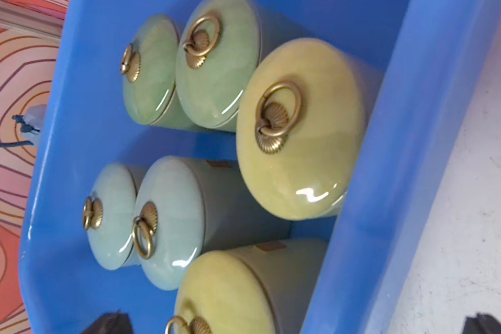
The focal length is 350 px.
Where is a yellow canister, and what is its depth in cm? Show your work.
Position in the image: (307, 101)
Opposite edges: (273, 213), (325, 42)
Span in pixels = √((325 − 273)² + (213 − 42)²) = 179 px
True span ≈ 7.4 cm
Depth = focal length × true span / span in pixels = 350 × 7.4 / 179 = 14.5 cm
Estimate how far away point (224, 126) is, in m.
0.218
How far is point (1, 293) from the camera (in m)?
0.634
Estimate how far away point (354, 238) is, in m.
0.109
